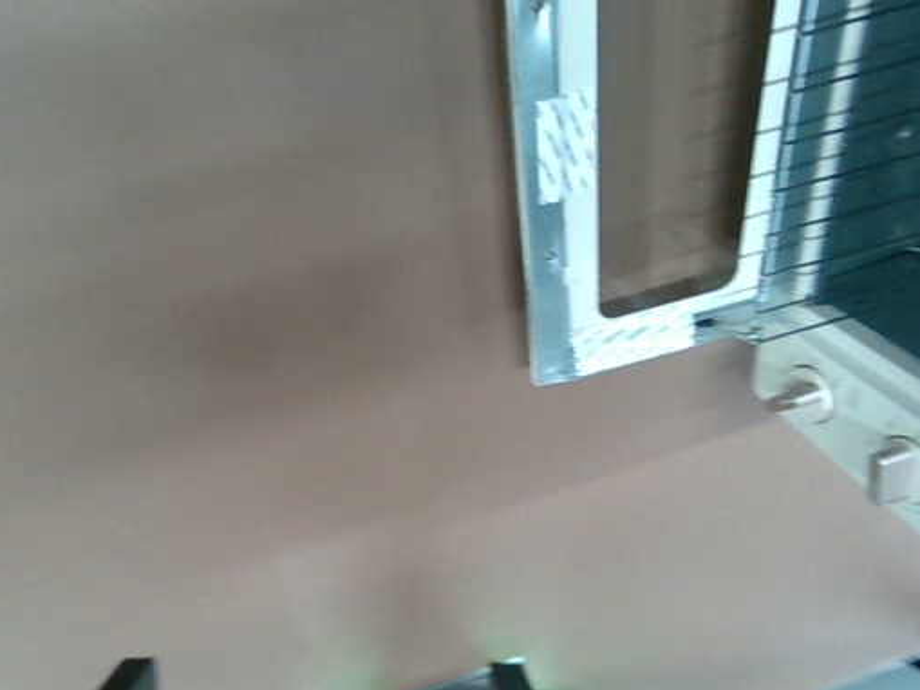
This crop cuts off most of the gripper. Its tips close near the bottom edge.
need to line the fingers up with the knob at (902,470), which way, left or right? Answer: Right.
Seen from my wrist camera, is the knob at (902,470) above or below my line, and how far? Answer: Up by 0.4 in.
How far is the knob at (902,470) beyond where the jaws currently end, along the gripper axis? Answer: Approximately 8.0 in.
